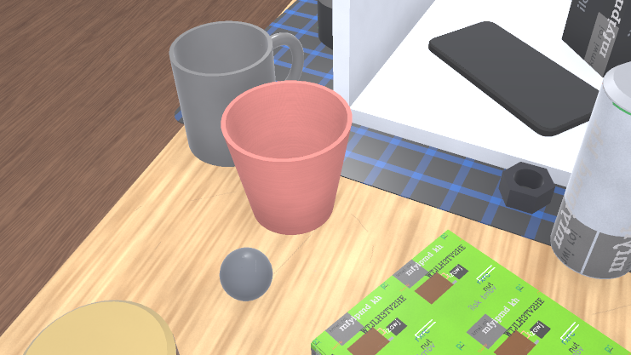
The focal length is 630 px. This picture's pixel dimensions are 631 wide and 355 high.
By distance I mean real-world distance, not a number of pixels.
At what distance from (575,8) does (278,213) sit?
13.19 inches

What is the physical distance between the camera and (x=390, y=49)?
56.6 centimetres

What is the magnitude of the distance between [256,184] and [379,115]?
0.15 metres

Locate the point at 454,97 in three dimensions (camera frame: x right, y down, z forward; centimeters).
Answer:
(11.6, -6.7, 52.4)

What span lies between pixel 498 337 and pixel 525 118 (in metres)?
0.21

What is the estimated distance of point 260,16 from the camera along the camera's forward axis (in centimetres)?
252.0

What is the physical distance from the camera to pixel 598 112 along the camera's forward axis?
34.0cm

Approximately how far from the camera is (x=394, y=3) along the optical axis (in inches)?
21.19

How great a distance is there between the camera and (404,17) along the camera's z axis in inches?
22.62

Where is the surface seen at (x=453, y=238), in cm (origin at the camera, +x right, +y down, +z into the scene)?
(8.6, 3.8, 39.4)

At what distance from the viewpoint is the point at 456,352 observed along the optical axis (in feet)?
1.10

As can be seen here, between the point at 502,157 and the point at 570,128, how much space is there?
0.06 meters

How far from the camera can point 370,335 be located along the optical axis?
0.34 m

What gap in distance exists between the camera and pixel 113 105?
2112mm

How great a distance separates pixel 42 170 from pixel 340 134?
5.510 ft

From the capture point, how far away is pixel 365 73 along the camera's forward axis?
1.729 feet

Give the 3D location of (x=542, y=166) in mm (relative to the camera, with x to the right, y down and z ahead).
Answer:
(167, -8, 462)

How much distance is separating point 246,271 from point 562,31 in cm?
40.1
